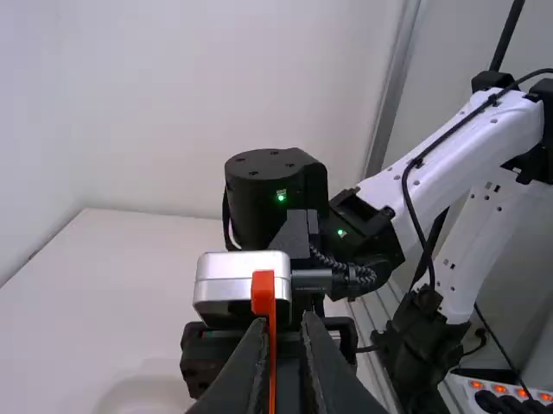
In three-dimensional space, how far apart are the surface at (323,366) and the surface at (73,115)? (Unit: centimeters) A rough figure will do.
97 cm
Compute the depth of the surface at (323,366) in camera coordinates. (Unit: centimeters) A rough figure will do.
6 cm
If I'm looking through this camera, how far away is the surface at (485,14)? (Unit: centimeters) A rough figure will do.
71 cm
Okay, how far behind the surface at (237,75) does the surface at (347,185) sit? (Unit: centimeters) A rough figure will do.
15 cm
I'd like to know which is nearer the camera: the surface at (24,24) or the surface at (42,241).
the surface at (24,24)
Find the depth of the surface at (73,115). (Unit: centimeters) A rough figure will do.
83 cm
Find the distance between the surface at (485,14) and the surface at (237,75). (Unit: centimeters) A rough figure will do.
56 cm
